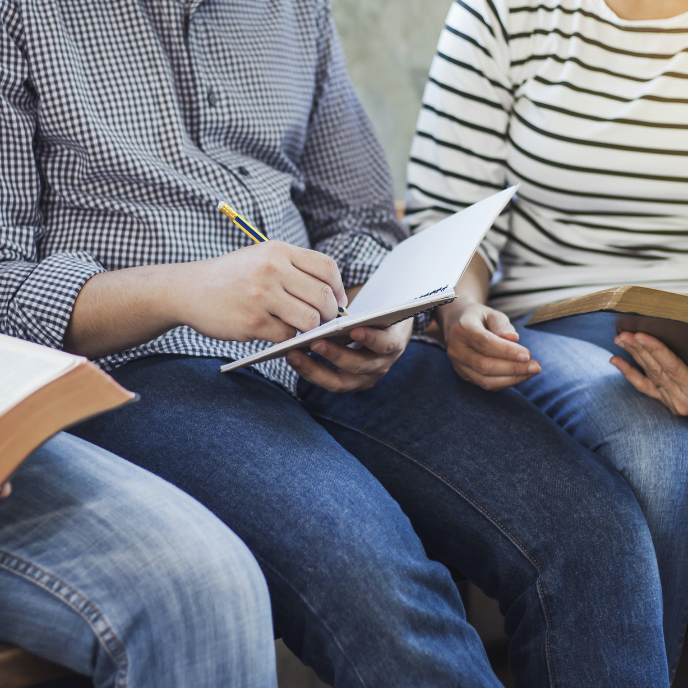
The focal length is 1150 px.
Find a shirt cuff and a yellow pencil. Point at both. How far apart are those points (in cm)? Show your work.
Shirt cuff: pixel (49, 298), depth ≈ 94.6 cm
Yellow pencil: pixel (253, 233), depth ≈ 95.1 cm
Gap in the image plane ≈ 17.6 cm
Depth gap = 95.1 - 94.6 = 0.5 cm
Straight-line distance = √(gap in the image plane² + depth gap²) = √(17.6² + 0.5²) = 17.6 cm
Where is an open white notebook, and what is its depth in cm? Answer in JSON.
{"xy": [406, 277], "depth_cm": 92.7}
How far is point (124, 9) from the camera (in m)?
1.028
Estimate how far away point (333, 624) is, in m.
0.796
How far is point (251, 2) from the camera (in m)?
1.116
